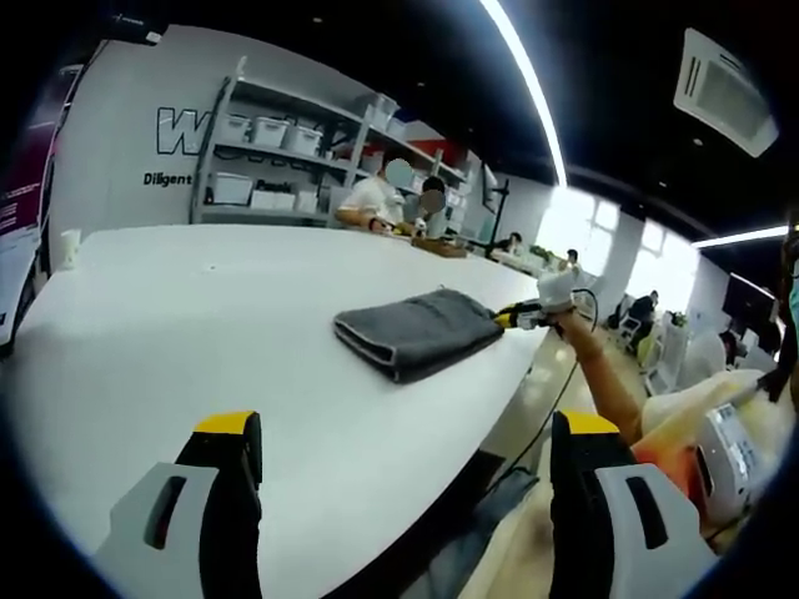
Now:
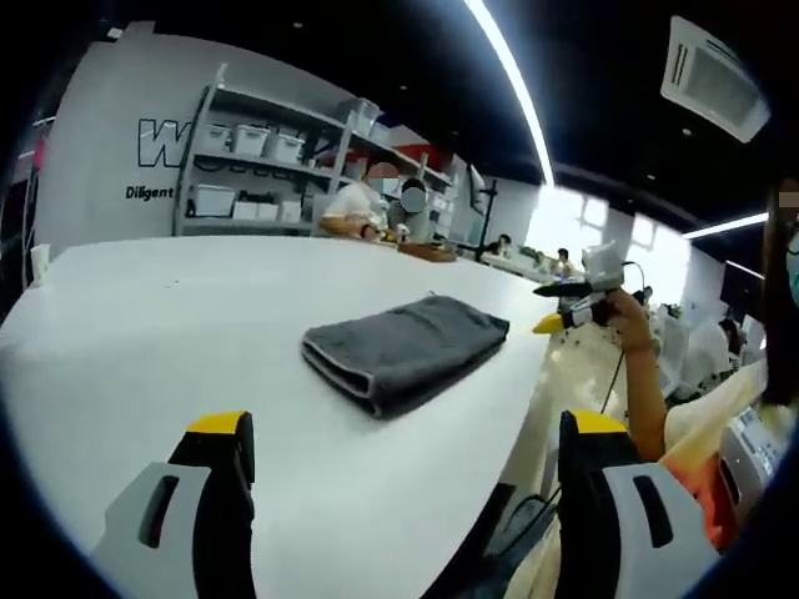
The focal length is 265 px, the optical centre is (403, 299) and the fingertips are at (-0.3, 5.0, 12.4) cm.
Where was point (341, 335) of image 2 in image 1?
[366, 318]
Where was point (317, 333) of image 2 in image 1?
[346, 316]
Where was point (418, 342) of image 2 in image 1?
[430, 326]
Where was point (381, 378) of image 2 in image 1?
[402, 351]
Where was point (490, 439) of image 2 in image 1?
[482, 406]
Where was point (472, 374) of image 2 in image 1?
[473, 356]
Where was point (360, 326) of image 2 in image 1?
[381, 312]
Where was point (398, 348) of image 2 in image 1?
[414, 330]
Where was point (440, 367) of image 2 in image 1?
[447, 347]
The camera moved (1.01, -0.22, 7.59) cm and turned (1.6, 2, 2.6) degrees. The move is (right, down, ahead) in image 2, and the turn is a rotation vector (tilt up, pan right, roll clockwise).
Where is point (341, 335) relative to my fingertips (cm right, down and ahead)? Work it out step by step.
Same point in image 1: (366, 318)
Lens distortion: too large to triangulate
Depth ~ 32.8 cm
Right of the camera ~ -7.9 cm
Down from the camera ~ 4.5 cm
From the fingertips = (right, down, depth) - fingertips = (-7.9, 4.5, 32.8) - (-0.3, 5.0, 12.4) = (-7.6, -0.5, 20.4) cm
Between the fingers? no
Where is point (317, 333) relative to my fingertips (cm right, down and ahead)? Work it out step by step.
Same point in image 1: (346, 316)
Lens distortion: too large to triangulate
Depth ~ 32.3 cm
Right of the camera ~ -11.0 cm
Down from the camera ~ 4.4 cm
From the fingertips = (right, down, depth) - fingertips = (-11.0, 4.4, 32.3) - (-0.3, 5.0, 12.4) = (-10.7, -0.6, 19.9) cm
Between the fingers? no
